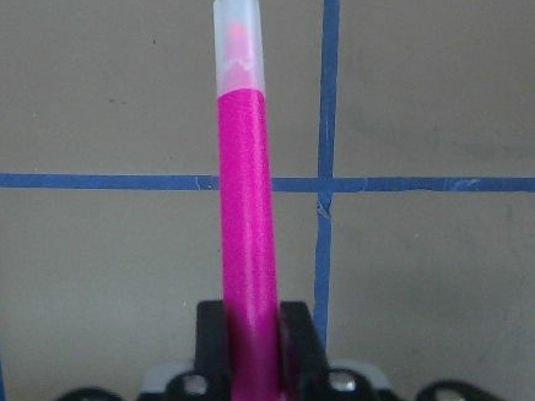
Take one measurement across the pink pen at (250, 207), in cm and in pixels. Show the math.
True span ≈ 1.4 cm
Edges: (221, 209), (271, 206)
Apparent span = √((271 − 221)² + (209 − 206)²) = 50 px
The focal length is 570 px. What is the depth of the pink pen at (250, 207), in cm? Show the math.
Distance from the camera = focal length × true span ÷ apparent span = 570 × 1.4 ÷ 50 = 16.0 cm
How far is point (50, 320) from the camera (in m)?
0.41
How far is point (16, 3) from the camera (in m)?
0.36
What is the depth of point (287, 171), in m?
0.38
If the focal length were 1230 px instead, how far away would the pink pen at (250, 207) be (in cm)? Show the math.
Distance from the camera = focal length × true span ÷ apparent span = 1230 × 1.4 ÷ 50 = 34.4 cm
